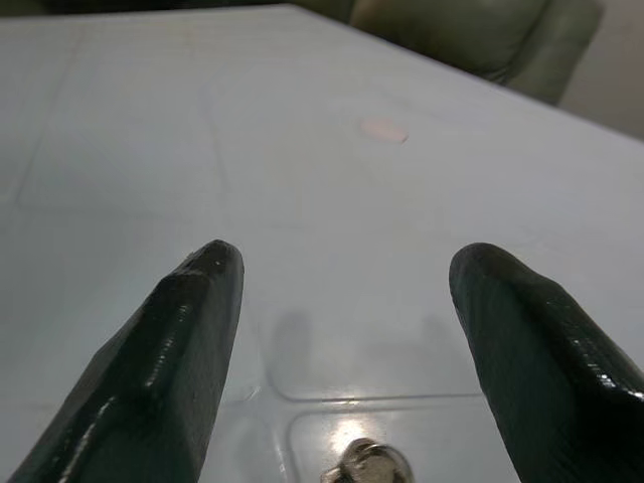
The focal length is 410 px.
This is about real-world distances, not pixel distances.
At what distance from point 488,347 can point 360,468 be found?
0.254ft

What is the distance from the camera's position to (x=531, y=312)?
0.226 feet

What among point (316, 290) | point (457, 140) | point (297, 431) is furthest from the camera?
point (457, 140)

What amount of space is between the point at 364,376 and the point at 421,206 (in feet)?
0.500

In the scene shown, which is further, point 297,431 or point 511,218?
point 511,218

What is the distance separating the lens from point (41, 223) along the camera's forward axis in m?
0.194

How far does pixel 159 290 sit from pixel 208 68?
15.60 inches

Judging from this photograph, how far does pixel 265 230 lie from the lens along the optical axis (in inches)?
8.88

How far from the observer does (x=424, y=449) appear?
14.2 cm

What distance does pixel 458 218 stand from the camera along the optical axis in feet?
0.929

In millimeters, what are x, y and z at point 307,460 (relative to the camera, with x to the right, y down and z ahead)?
(-5, 74, 133)

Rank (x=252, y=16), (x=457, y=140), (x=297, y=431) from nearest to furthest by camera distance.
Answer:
(x=297, y=431), (x=457, y=140), (x=252, y=16)

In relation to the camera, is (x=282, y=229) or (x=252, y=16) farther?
(x=252, y=16)

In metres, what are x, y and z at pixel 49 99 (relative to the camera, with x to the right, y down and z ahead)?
(-0.194, -0.097, 0.290)

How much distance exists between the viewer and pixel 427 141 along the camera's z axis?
0.387 m

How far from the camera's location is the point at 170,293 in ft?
0.231

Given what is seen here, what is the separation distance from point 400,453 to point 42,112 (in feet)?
0.977

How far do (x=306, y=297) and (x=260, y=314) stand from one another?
25 millimetres

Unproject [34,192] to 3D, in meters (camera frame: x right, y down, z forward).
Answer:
(-0.148, -0.022, 0.210)

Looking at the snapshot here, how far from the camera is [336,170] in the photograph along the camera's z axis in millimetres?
299

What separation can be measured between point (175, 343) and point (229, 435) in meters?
0.089

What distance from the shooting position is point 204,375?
2.76 inches
